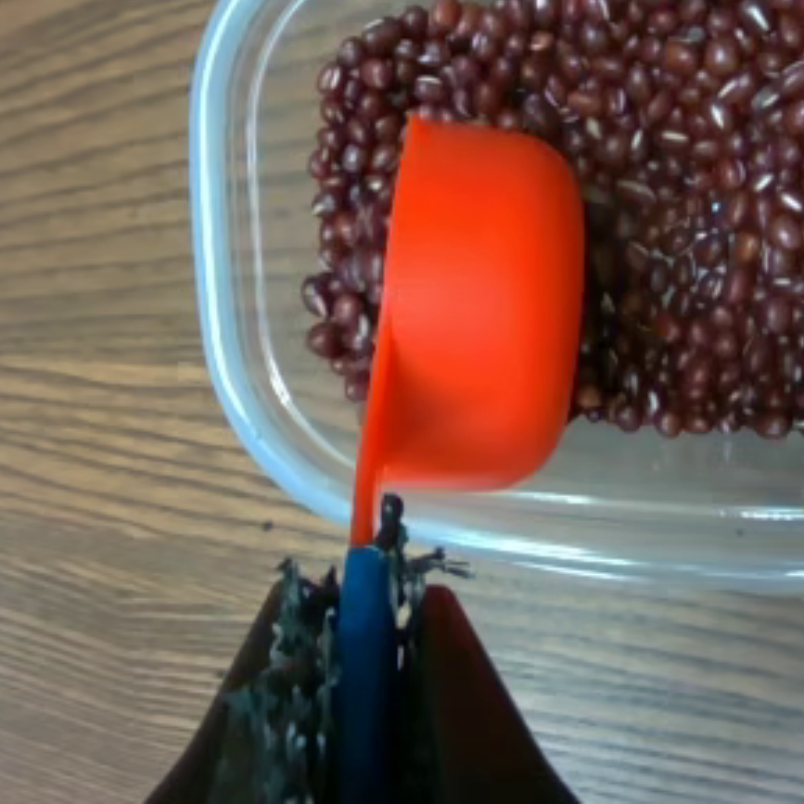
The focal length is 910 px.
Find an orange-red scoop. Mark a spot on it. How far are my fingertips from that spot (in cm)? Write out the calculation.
Where the fingertips would meet: pixel (391, 631), depth ≈ 9.5 cm
Orange-red scoop: pixel (477, 329), depth ≈ 12.8 cm
Forward = object depth − fingertip depth = 12.8 − 9.5 = 3.3 cm
Right of the fingertips ≈ 1.2 cm
Down from the fingertips ≈ -3.1 cm
Straight-line distance = √(forward² + right² + down²) = √(3.3² + 1.2² + (-3.1)²) = 4.7 cm
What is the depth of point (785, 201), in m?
0.170
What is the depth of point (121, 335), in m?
0.279
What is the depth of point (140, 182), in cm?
27.3
